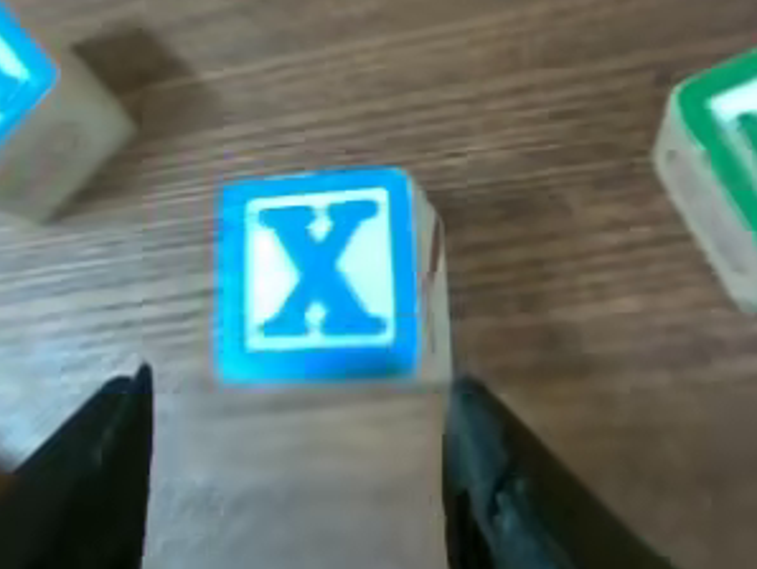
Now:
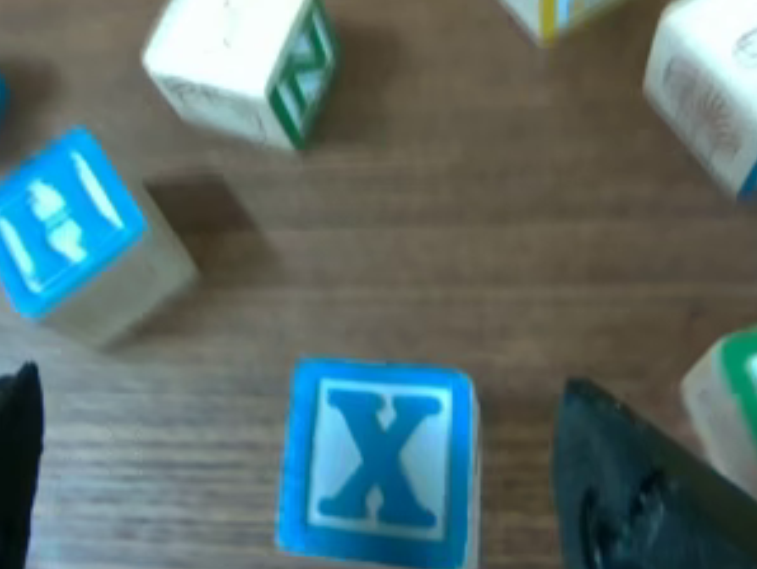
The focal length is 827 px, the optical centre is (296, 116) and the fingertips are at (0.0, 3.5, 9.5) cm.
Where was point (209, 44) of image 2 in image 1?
out of view
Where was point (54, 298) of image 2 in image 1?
out of view
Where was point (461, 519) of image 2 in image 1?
[410, 319]
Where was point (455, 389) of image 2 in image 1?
[392, 187]
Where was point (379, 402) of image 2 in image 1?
[312, 214]
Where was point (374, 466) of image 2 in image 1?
[312, 279]
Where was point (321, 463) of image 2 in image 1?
[256, 286]
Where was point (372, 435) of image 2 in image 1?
[307, 249]
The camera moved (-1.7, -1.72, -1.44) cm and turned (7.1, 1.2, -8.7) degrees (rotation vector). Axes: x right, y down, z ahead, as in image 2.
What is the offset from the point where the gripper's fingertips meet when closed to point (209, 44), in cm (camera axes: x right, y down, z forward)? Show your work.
In image 1: out of view, so can't triangulate
Depth by eye ≈ 17.7 cm
Right of the camera = (x − centre x) × depth / focal length = (209 − 296) × 17.7 / 827 = -1.9 cm
Down from the camera = (y − centre y) × depth / focal length = (44 − 116) × 17.7 / 827 = -1.5 cm
Offset = (right, down, depth) − fingertips = (-1.9, -1.5, 17.7) − (0.0, 3.5, 9.5) = (-1.9, -5.0, 8.2) cm
Between the fingers? no
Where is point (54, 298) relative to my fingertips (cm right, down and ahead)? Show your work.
In image 1: out of view, so can't triangulate
Depth by eye ≈ 15.7 cm
Right of the camera = (x − centre x) × depth / focal length = (54 − 296) × 15.7 / 827 = -4.6 cm
Down from the camera = (y − centre y) × depth / focal length = (298 − 116) × 15.7 / 827 = 3.5 cm
Offset = (right, down, depth) − fingertips = (-4.6, 3.5, 15.7) − (0.0, 3.5, 9.5) = (-4.6, 0.0, 6.2) cm
Between the fingers? no
